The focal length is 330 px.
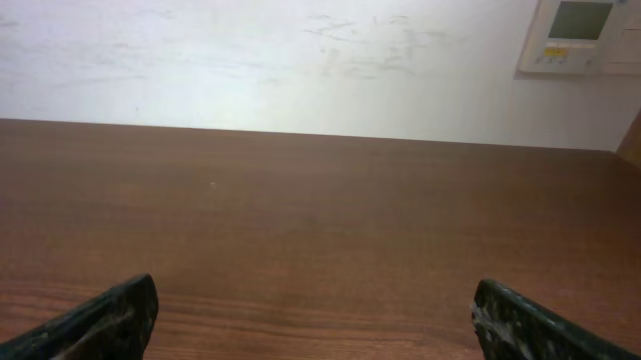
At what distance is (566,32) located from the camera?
51.4 cm

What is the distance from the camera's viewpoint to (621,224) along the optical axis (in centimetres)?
42.0

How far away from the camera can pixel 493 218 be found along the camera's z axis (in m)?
0.420

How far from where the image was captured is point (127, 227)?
1.217 feet

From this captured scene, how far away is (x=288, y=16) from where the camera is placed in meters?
0.525

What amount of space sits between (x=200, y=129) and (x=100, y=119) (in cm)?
19.4

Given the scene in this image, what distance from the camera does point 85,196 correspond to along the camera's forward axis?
42.0 centimetres

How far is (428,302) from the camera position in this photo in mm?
300

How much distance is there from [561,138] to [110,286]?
2.473ft

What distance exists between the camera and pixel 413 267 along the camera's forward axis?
33.8cm

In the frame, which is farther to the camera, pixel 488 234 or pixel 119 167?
pixel 119 167

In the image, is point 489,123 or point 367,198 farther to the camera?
point 489,123

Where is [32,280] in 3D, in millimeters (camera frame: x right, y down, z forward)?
(-266, 95, 300)

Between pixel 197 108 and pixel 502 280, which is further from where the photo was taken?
pixel 197 108

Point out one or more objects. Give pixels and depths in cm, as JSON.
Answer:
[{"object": "wall thermostat", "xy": [580, 35], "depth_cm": 51.6}]

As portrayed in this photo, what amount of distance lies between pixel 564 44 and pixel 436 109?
0.713 feet

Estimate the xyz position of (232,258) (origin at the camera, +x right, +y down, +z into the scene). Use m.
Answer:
(-0.088, 0.083, 0.336)

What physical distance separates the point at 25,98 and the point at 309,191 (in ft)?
1.914
